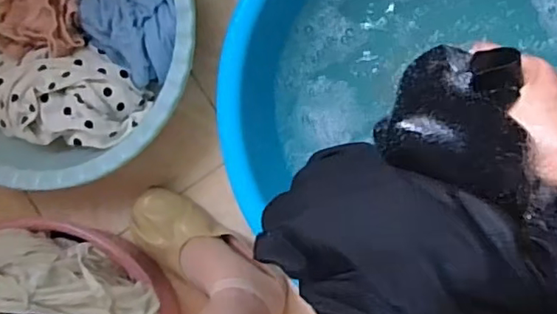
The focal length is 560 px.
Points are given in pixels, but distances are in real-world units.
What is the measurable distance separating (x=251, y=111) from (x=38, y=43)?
32.4 cm

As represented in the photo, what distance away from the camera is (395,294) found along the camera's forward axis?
34.1 cm

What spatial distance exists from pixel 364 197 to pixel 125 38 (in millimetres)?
444

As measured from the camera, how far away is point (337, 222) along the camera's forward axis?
1.172 ft

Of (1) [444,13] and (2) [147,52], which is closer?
(1) [444,13]

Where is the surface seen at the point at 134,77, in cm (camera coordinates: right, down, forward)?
(-18.2, -10.3, 72.1)

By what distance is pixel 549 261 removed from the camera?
1.126 feet

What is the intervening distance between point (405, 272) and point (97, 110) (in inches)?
19.04

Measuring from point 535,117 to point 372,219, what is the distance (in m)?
0.134

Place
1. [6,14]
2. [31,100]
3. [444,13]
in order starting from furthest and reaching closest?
1. [6,14]
2. [31,100]
3. [444,13]

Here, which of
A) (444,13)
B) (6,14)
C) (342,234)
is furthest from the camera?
(6,14)

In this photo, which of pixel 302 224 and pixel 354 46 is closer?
pixel 302 224

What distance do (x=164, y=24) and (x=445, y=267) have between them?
0.489 metres

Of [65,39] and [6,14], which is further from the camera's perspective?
[6,14]

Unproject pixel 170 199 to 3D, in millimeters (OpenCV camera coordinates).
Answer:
(-146, 55, 780)

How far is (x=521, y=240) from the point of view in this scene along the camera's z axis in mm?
343

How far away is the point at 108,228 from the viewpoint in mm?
840

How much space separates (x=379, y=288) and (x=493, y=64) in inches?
6.54

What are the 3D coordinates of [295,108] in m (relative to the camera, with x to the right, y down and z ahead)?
(0.021, -0.059, 0.677)

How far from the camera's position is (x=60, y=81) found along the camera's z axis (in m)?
0.687

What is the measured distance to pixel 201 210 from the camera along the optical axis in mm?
791

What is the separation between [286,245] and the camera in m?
0.369

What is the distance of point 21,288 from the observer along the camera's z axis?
61.5 centimetres
